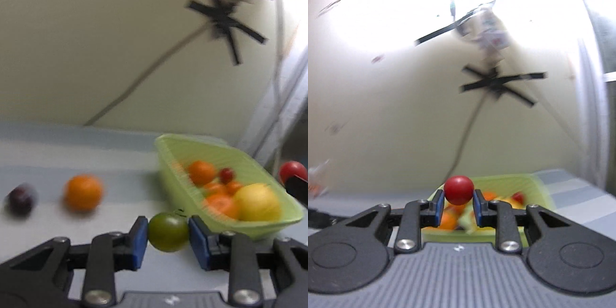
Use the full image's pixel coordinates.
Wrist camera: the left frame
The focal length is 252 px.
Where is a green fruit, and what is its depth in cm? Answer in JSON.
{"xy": [168, 232], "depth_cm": 12.9}
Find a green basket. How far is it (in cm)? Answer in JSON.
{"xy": [267, 222], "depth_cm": 25.3}
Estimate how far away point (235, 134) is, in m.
0.685
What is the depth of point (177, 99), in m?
0.500
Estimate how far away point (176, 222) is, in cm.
13.2
